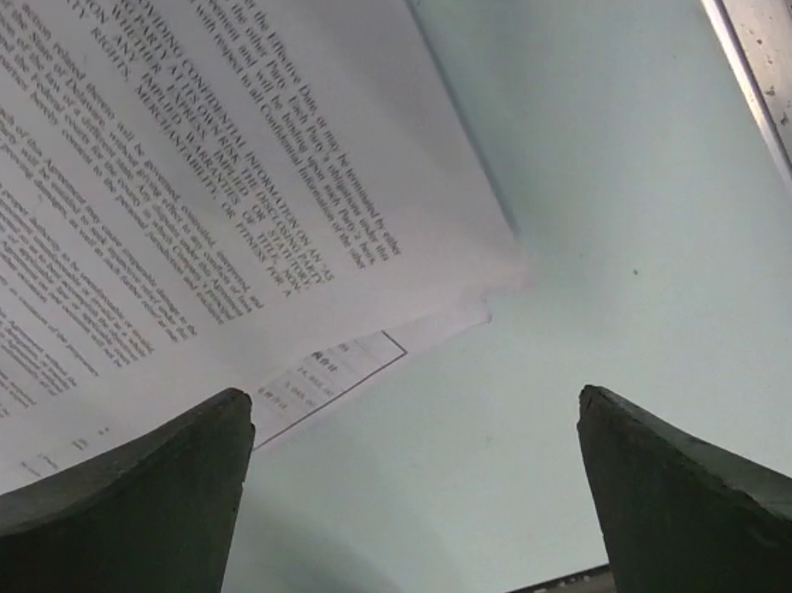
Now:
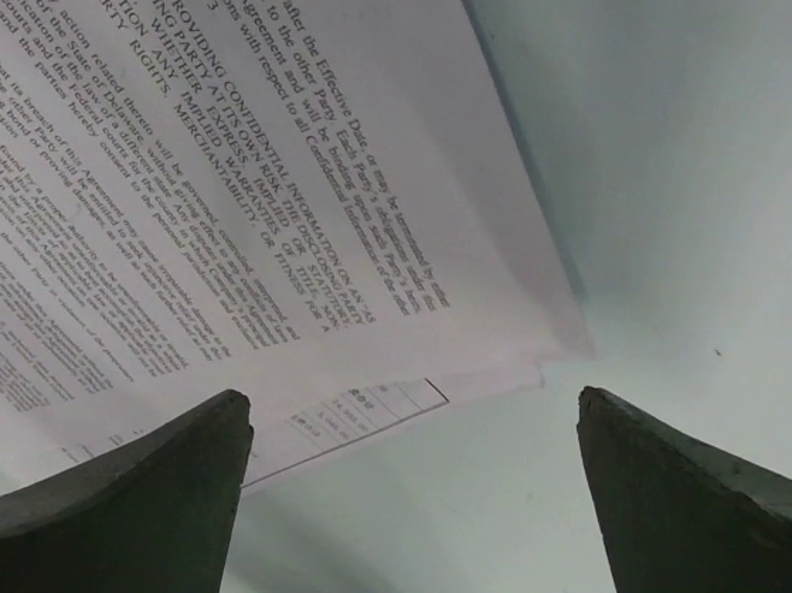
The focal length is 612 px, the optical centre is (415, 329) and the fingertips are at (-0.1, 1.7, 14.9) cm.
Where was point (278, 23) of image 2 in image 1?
[231, 2]
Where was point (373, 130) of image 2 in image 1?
[321, 94]
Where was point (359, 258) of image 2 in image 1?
[315, 217]
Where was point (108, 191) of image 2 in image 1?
[70, 179]
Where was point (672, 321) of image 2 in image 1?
[592, 247]
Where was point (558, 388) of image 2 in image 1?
[504, 320]
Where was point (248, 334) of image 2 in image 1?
[213, 309]
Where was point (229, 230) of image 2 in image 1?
[190, 205]
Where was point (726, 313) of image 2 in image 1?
[636, 234]
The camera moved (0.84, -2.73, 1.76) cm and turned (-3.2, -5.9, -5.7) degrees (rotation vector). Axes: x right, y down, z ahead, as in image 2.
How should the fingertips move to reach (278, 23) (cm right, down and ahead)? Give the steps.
In image 1: (231, 2)
Lens distortion: small
Without the rotation = (231, 2) rotated by (3.2, 5.9, 5.7) degrees = (328, -49)
Disparity in y = -49 − 23 = -72 px
Pixels from centre = -49 − 329 = -378 px
Depth = (focal length × move down − pixels from centre × move ahead) / disparity = (612 × (-2.73) − (-378) × 1.76) / (-72) = (-1670.76 − (-665.28)) / (-72) = -1005.48 / (-72) = 14.0 cm
Right of the camera = (x − centre x) × depth / focal length = (278 − 415) × 14.0 / 612 = -3.1 cm
Down from the camera = (y − centre y) × depth / focal length = (23 − 329) × 14.0 / 612 = -7.0 cm
Offset = (right, down, depth) − fingertips = (-3.1, -7.0, 14.0) − (-0.1, 1.7, 14.9) = (-3.0, -8.7, -0.9) cm
Would the fingertips close on that exact spot? no
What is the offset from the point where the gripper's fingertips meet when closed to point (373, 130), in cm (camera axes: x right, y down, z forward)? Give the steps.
In image 1: (321, 94)
Lens distortion: small
Without the rotation = (321, 94) rotated by (3.2, 5.9, 5.7) degrees = (409, 51)
Disparity in y = 51 − 130 = -79 px
Pixels from centre = 51 − 329 = -278 px
Depth = (focal length × move down − pixels from centre × move ahead) / disparity = (612 × (-2.73) − (-278) × 1.76) / (-79) = (-1670.76 − (-489.28)) / (-79) = -1181.48 / (-79) = 15.0 cm
Right of the camera = (x − centre x) × depth / focal length = (373 − 415) × 15.0 / 612 = -1.0 cm
Down from the camera = (y − centre y) × depth / focal length = (130 − 329) × 15.0 / 612 = -4.9 cm
Offset = (right, down, depth) − fingertips = (-1.0, -4.9, 15.0) − (-0.1, 1.7, 14.9) = (-0.9, -6.6, 0.1) cm
Would the fingertips close on that exact spot? no
